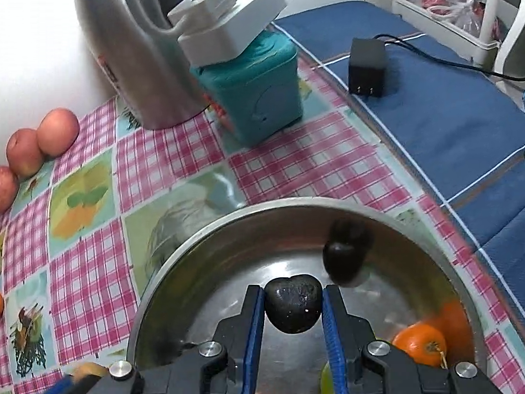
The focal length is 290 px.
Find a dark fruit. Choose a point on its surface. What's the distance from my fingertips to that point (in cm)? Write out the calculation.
Where the fingertips would meet: at (291, 299), depth ≈ 12.9 cm
Dark fruit: at (294, 304), depth ≈ 11.6 cm
Forward = object depth - fingertip depth = 11.6 - 12.9 = -1.3 cm
Right of the fingertips ≈ 0.1 cm
Down from the fingertips ≈ -0.2 cm
Total distance = sqrt(forward^2 + right^2 + down^2) = sqrt((-1.3)^2 + 0.1^2 + (-0.2)^2) = 1.3 cm
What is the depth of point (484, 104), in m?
0.26
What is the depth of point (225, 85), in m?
0.21
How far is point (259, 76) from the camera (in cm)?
21.0
